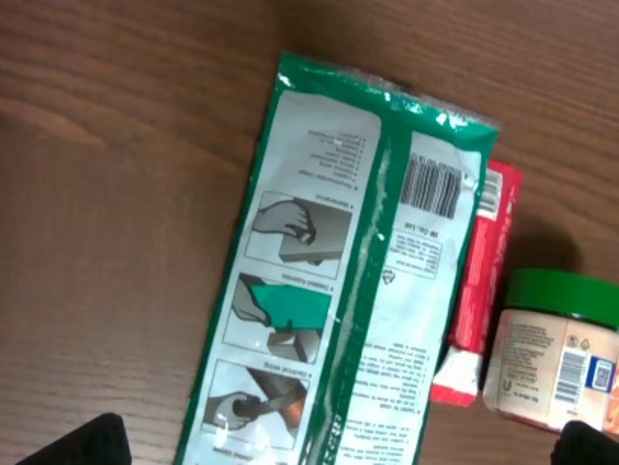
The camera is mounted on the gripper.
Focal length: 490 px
1. Would the packet seen at (298, 455) have to move rightward in the image to sit directly above or below the barcode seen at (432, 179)?
(1) yes
(2) no
1
2. Which way, right or left in the camera's view, would the barcode move if kicked on the side turned away from the packet seen at (298, 455)?
(1) left
(2) right
1
